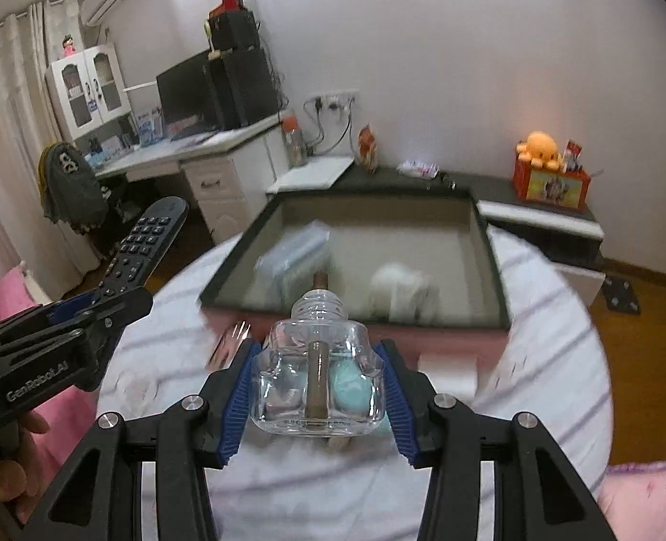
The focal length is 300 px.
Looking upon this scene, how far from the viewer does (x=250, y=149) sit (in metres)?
1.156

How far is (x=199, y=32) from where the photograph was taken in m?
1.173

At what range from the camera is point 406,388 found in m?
0.084

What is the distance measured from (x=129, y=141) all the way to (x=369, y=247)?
250.4 cm

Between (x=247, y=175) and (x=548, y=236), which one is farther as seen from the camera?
(x=247, y=175)

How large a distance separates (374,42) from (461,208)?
1112 mm

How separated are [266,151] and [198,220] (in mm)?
1157

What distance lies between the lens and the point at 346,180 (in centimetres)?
131.0

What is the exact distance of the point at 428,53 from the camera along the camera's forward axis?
3.155ft

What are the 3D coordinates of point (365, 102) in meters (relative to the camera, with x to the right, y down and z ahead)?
(0.162, -0.789, 1.224)

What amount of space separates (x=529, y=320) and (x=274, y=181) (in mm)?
1287

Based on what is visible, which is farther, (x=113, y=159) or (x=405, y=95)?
(x=113, y=159)

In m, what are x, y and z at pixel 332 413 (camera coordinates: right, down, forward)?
(0.000, 0.046, 0.088)

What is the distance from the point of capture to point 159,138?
173.5 cm

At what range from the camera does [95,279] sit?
5.868 ft

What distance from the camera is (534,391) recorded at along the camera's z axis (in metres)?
0.197

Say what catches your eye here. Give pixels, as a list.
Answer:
- clear glass bottle (317, 376)
- clear plastic case (293, 256)

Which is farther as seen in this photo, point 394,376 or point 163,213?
point 163,213
